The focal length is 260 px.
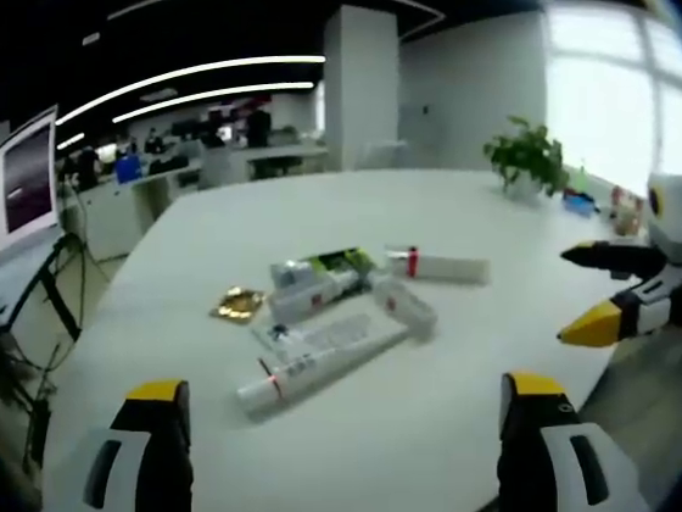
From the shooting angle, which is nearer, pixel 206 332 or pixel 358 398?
pixel 358 398

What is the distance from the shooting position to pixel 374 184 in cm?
96.5

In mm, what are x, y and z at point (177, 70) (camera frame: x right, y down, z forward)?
(-2838, -3222, 2949)

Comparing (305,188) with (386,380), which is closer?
(386,380)

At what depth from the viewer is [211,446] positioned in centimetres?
15.4

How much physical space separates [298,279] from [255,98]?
547.2 cm

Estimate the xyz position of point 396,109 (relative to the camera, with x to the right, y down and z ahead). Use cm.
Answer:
(68.6, -184.2, 284.5)

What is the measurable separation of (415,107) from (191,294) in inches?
149.89

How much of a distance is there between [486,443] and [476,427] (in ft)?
0.062

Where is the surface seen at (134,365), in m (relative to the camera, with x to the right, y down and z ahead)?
(-0.246, 0.127, 0.216)

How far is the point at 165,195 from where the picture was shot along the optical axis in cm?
221.2

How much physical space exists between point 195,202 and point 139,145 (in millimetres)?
5118

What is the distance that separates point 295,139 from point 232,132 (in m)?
1.565

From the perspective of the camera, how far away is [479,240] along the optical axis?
0.503m

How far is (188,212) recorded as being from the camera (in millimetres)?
724

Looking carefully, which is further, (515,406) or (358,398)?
(358,398)

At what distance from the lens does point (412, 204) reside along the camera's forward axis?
0.731 metres

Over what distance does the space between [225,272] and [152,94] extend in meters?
5.733

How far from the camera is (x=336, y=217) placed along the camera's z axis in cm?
62.0

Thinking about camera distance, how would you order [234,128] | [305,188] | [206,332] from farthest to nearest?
[234,128], [305,188], [206,332]

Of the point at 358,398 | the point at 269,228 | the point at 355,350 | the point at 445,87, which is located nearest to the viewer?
the point at 358,398

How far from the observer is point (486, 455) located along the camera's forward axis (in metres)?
0.140

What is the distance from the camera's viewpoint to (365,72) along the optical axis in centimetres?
247.9
